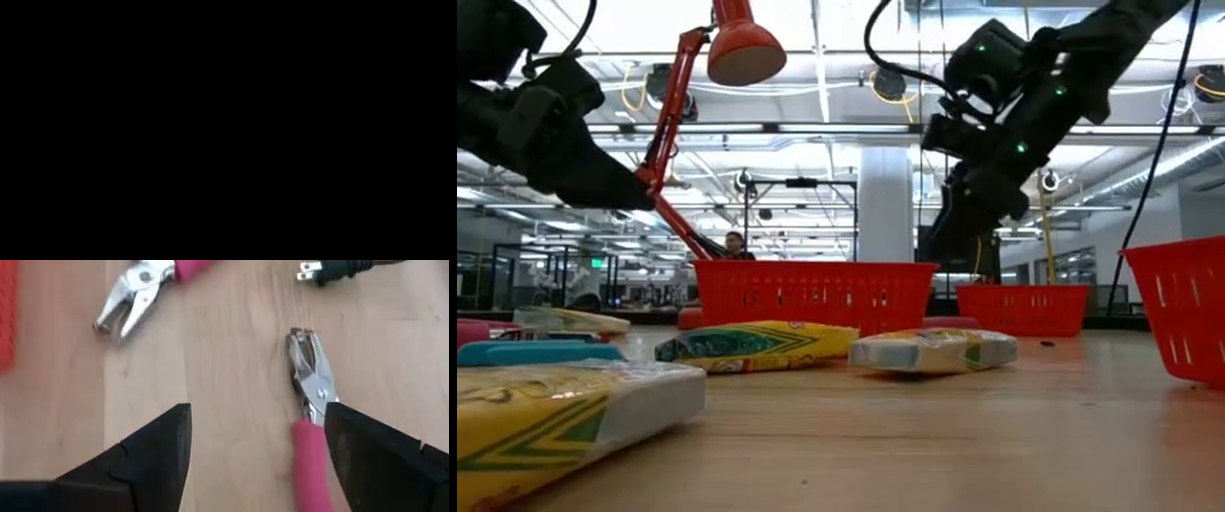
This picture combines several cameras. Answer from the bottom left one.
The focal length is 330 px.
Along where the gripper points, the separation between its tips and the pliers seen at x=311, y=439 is 62 mm.
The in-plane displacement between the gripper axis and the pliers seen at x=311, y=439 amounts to 38 mm to the right and 53 mm down.
